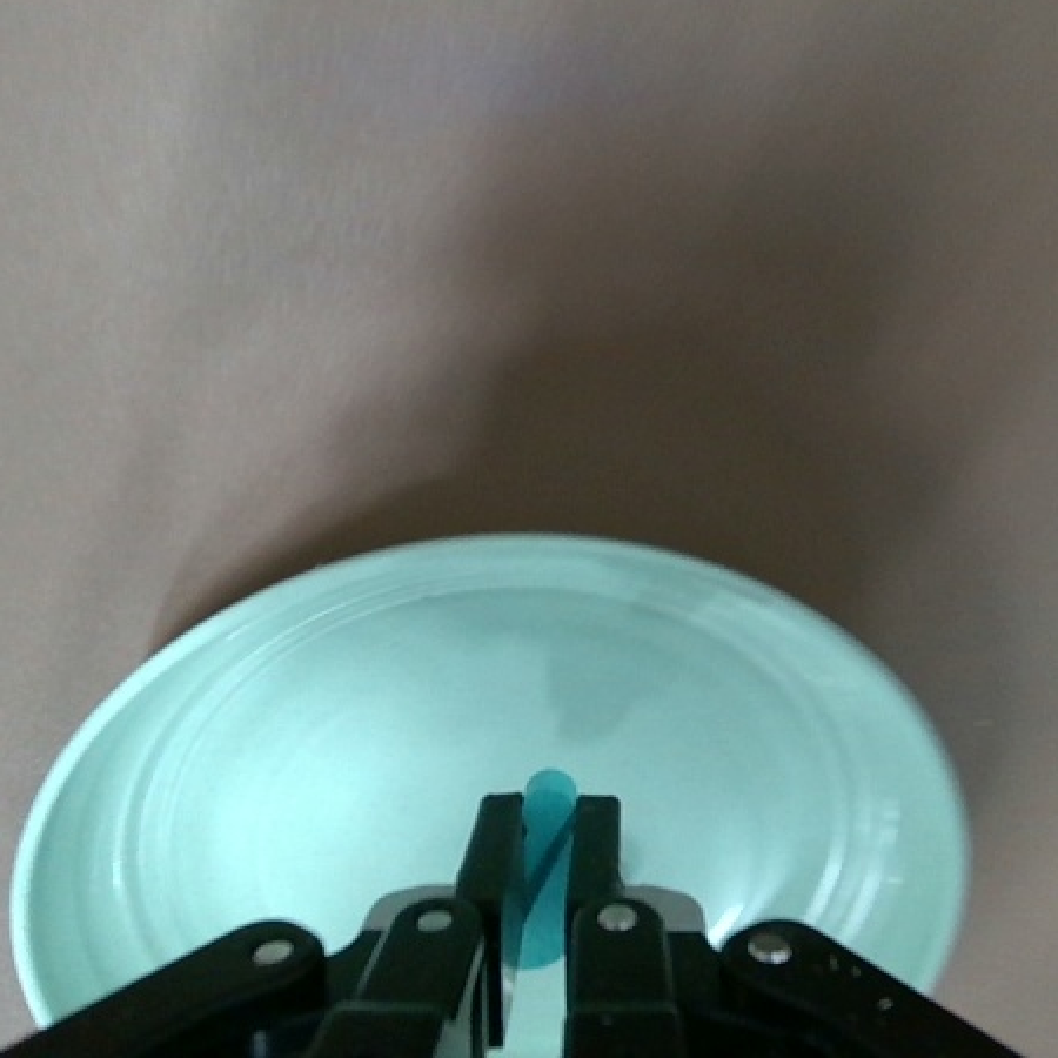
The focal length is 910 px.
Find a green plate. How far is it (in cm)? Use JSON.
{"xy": [292, 765], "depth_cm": 19.3}
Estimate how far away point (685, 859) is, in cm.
21.5
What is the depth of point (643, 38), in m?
0.149
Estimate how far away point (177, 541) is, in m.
0.175
